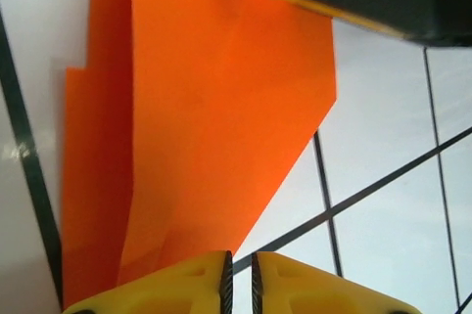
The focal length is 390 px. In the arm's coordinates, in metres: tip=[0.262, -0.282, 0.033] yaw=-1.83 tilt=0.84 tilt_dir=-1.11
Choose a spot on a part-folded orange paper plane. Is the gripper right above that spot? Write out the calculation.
Part-folded orange paper plane: at (203, 92)
Where the gripper would land: (184, 247)
Error right in the picture ~ 0.005 m
Error up in the picture ~ 0.047 m
Picture right, in the arm's axes = (cos(yaw), sin(yaw)) = (cos(-1.83), sin(-1.83)) = (-0.256, -0.967)
Picture up, in the arm's axes = (-sin(yaw), cos(yaw)) = (0.967, -0.256)
Move = error right * picture right + error up * picture up = 0.005 * (-0.256, -0.967) + 0.047 * (0.967, -0.256) = (0.044, -0.017) m
Target = tip + move = (0.262, -0.282) + (0.044, -0.017) = (0.306, -0.299) m
Distance to move = sqrt(0.044**2 + (-0.017)**2) = 0.047 m
Lined up (within 0.02 m)? 0.047 >= 0.02, so no
